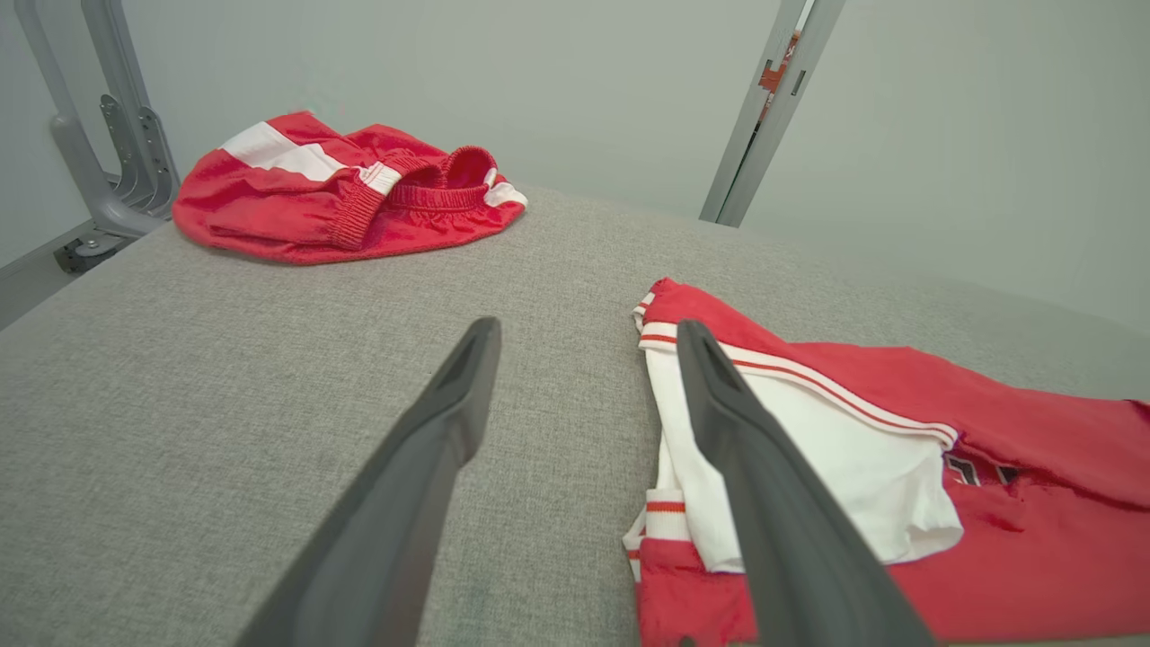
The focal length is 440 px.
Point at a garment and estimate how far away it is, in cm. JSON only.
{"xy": [305, 196], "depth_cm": 28.9}
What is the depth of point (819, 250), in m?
0.449
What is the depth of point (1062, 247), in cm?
73.4
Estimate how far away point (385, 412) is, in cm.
20.4
